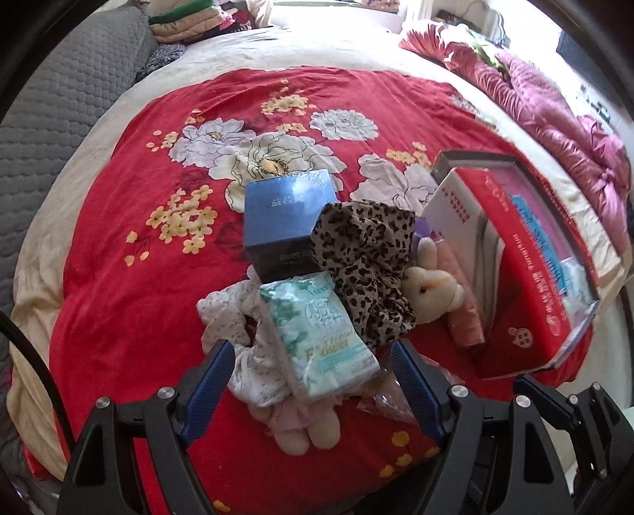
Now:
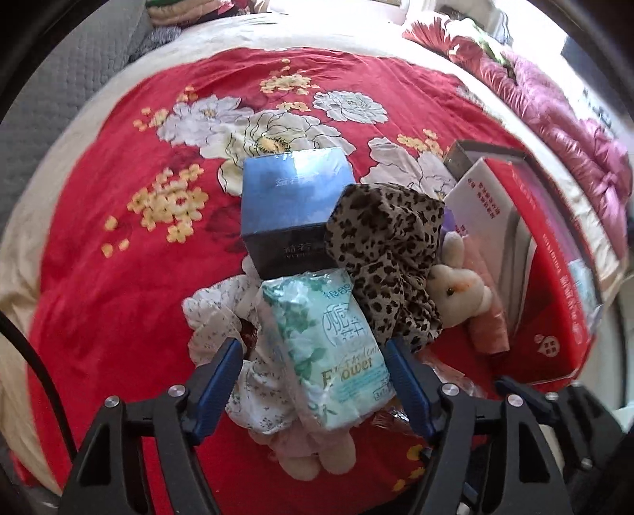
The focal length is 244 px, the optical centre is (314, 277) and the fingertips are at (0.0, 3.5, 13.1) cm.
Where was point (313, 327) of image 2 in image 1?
[297, 316]
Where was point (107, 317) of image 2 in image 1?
[128, 317]
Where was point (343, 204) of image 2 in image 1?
[322, 220]
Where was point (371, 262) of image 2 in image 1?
[347, 266]
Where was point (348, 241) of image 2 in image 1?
[329, 249]
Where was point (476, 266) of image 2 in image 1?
[450, 266]
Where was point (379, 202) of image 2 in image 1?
[350, 217]
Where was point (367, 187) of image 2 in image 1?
[340, 206]
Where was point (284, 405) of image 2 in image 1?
[278, 381]
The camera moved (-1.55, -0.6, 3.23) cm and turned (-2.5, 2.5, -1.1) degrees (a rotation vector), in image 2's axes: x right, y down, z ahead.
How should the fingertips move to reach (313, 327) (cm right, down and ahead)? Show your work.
Same point in image 1: (297, 316)
Lens distortion: small
Corrected for the turn = (297, 316) rotated by (2.5, -2.5, 1.1) degrees = (286, 305)
Disparity in x = 286 − 313 = -27 px
Pixels from centre = 286 − 314 = -28 px
Depth = (focal length × move right − pixels from centre × move ahead) ÷ disparity = (244 × (-1.55) − (-28) × 3.23) ÷ (-27) = (-378.2 − (-90.44)) ÷ (-27) = -287.76 ÷ (-27) = 10.7 cm
Right of the camera = (x − centre x) × depth ÷ focal length = (313 − 314) × 10.7 ÷ 244 = 0.0 cm
Down from the camera = (y − centre y) × depth ÷ focal length = (327 − 277) × 10.7 ÷ 244 = 2.2 cm
Offset = (right, down, depth) − fingertips = (0.0, 2.2, 10.7) − (0.0, 3.5, 13.1) = (0.0, -1.3, -2.4) cm
Would the fingertips close on that exact spot? maybe
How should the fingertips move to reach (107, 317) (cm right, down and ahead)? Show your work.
Same point in image 1: (128, 317)
Lens distortion: too large to triangulate
Depth by eye ≈ 14.5 cm
Right of the camera ≈ -17.2 cm
Down from the camera ≈ 3.3 cm
Offset = (right, down, depth) − fingertips = (-17.2, 3.3, 14.5) − (0.0, 3.5, 13.1) = (-17.2, -0.2, 1.4) cm
Would the fingertips close on that exact spot? no
